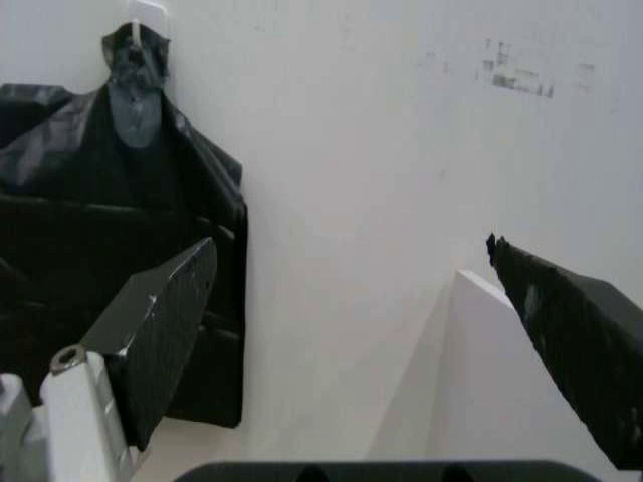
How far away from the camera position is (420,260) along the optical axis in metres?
0.54

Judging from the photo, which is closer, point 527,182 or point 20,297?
point 20,297

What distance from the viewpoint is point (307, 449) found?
1.867 feet

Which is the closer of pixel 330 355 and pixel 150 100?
pixel 150 100

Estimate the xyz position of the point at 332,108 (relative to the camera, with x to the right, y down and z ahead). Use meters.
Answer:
(0.020, -0.149, 0.480)

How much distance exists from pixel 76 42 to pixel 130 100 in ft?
0.33

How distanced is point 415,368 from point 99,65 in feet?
1.94

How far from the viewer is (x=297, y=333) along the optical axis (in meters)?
0.53

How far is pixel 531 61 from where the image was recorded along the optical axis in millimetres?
515

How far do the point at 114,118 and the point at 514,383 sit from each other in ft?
1.82

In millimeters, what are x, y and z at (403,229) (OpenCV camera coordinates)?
(137, -17, 527)

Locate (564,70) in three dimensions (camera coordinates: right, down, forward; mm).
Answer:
(401, -212, 526)

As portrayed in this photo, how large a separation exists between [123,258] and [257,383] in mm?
246

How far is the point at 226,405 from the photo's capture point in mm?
492

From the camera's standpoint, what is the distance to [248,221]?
488 millimetres

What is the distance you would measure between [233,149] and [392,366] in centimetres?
37.5

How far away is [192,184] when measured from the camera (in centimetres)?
43.4

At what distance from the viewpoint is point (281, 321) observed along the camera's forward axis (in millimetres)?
522

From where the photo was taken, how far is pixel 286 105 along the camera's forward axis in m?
0.47

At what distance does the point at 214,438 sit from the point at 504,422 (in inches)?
17.11
